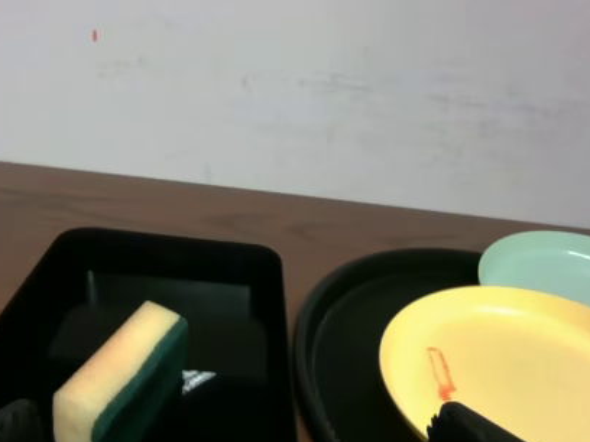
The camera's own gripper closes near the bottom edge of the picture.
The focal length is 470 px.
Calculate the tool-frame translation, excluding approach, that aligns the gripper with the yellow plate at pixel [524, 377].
20.4 centimeters to the right, 14.9 centimeters down
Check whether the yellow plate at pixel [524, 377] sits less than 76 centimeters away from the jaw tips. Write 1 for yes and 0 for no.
1
